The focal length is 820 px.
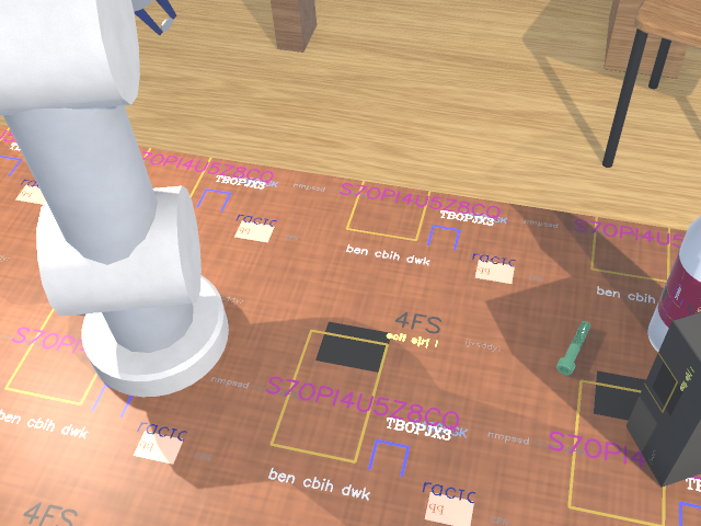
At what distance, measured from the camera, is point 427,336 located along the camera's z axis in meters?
0.78

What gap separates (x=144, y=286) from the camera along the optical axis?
2.150ft

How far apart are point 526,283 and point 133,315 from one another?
0.38m

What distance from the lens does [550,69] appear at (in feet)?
8.07

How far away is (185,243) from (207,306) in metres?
0.11

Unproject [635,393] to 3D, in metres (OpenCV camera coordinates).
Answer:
(0.258, 0.118, 0.729)

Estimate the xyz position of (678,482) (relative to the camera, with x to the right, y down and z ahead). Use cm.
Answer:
(27.5, 18.4, 67.4)

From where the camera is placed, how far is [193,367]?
2.432 feet

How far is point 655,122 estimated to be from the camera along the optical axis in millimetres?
2288

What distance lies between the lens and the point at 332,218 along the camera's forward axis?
2.899 ft

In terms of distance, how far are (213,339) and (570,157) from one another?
5.487 ft

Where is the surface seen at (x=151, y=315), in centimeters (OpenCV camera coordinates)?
(-16.9, 4.4, 70.6)

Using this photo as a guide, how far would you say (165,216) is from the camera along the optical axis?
649 millimetres

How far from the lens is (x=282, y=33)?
2.53m

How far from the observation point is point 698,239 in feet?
2.13

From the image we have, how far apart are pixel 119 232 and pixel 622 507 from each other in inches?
18.00
